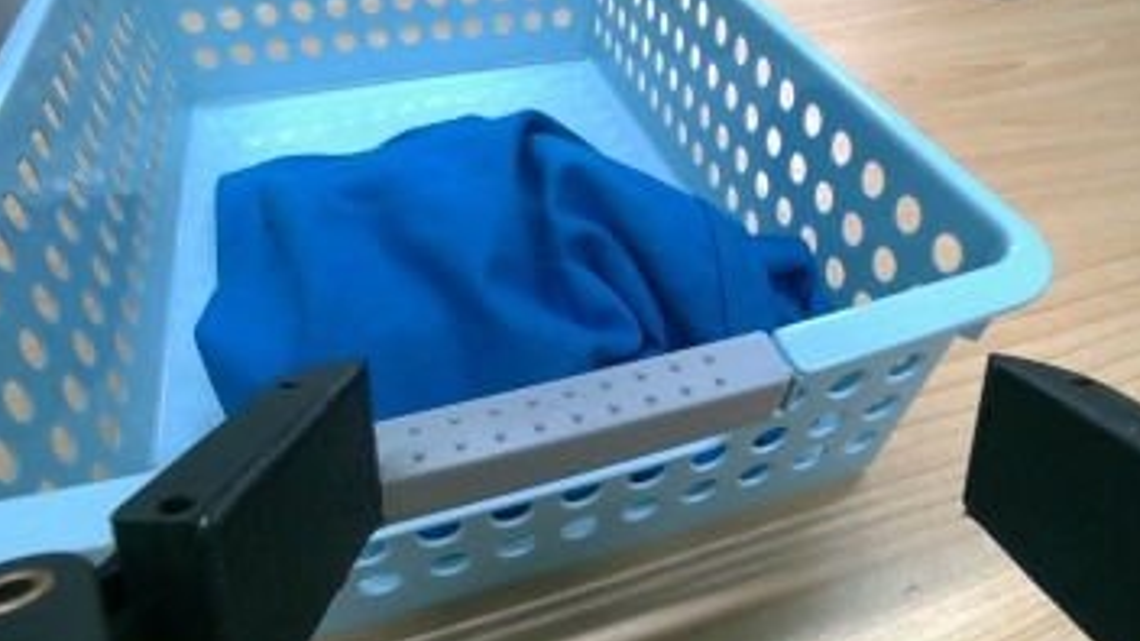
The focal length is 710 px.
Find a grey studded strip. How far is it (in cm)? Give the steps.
Location: (578, 416)
Edges: (573, 380), (595, 468)
Size in pixels = sqrt((595 - 573)**2 + (468 - 380)**2) = 91 px
Real size ~ 1.5 cm
Depth = focal length * real size / size in pixels = 710 * 1.5 / 91 = 11.7 cm
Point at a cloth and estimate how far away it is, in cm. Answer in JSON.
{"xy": [461, 263], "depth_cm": 15.1}
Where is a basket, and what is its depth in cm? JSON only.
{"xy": [914, 292], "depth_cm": 12.9}
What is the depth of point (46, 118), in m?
0.183
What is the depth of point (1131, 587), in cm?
7.1
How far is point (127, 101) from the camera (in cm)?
24.1
